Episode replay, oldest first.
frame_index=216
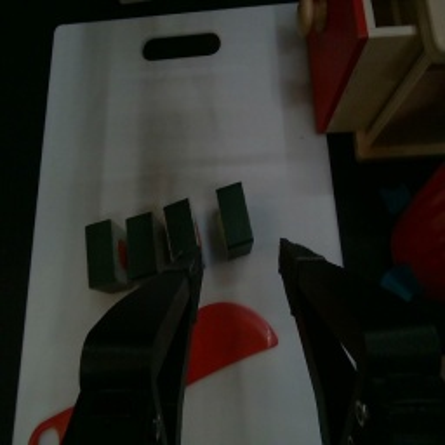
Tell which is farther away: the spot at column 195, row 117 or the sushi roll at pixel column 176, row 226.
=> spot at column 195, row 117
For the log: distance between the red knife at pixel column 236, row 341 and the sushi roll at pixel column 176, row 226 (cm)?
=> 8.2
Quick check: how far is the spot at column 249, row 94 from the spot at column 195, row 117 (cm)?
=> 5.3
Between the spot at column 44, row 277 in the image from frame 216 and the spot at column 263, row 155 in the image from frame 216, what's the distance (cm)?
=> 20.5
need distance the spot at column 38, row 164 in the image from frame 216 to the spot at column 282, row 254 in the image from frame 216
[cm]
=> 23.5
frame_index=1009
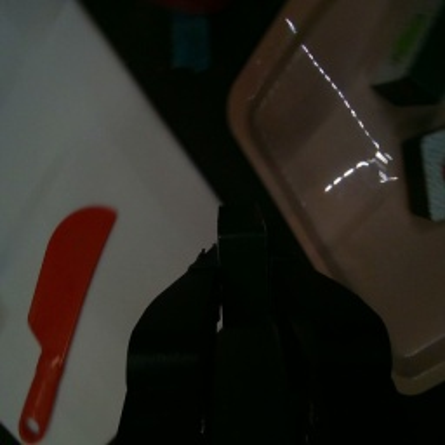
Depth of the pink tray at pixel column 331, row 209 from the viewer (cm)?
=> 18.5
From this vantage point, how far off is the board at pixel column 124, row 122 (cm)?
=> 18.4
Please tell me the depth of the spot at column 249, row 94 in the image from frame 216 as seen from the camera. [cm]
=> 25.6
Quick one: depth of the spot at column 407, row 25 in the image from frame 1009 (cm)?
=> 15.6
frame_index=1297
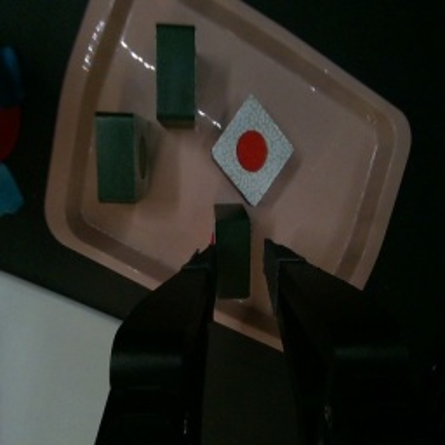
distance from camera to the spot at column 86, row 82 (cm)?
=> 16.3
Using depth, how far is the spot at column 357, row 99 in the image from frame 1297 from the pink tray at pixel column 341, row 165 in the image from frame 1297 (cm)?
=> 3.4
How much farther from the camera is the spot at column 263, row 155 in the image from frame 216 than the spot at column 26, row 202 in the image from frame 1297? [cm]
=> 6.7
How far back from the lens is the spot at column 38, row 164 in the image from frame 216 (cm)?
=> 24.8
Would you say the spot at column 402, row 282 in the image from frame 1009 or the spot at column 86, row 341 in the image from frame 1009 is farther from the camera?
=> spot at column 86, row 341 in the image from frame 1009
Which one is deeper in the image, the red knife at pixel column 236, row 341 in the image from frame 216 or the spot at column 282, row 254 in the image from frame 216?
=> red knife at pixel column 236, row 341 in the image from frame 216
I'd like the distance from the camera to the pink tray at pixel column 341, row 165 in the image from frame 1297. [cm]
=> 19.0
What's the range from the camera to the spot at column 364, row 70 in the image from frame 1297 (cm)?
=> 18.2
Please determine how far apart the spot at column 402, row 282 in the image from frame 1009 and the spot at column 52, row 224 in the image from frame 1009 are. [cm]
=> 26.1
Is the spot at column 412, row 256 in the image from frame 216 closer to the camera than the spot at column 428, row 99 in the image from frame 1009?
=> no
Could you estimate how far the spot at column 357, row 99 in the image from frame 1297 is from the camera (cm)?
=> 17.9
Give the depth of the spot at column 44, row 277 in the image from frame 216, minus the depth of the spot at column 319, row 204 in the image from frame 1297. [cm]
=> 3.5
